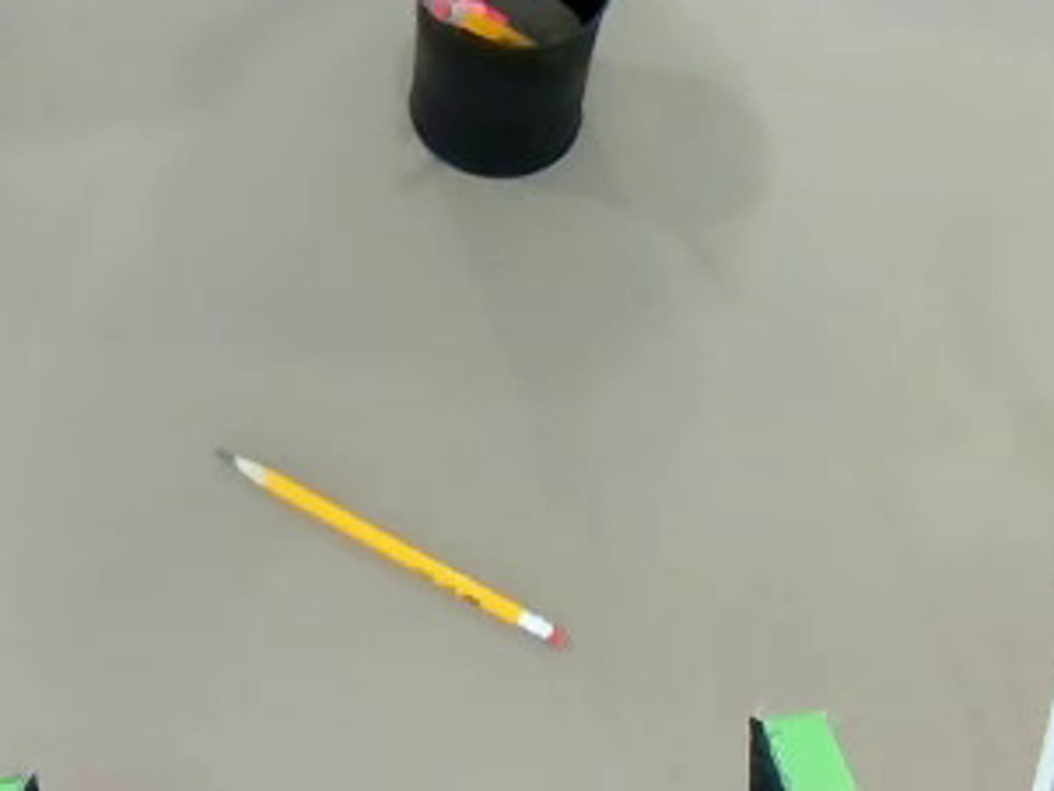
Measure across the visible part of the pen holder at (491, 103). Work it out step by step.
Real size ~ 7.2 cm
Opposite edges: (419, 34), (594, 39)
Size in pixels = sqrt((594 - 419)**2 + (39 - 34)**2) = 175 px
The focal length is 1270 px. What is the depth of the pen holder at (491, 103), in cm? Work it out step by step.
Distance = focal length * real size / size in pixels = 1270 * 7.2 / 175 = 52.3 cm
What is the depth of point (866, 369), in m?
0.542
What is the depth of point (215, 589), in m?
0.508
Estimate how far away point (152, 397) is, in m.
0.538
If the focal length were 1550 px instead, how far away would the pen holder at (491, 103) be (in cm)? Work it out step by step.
Distance = focal length * real size / size in pixels = 1550 * 7.2 / 175 = 63.8 cm
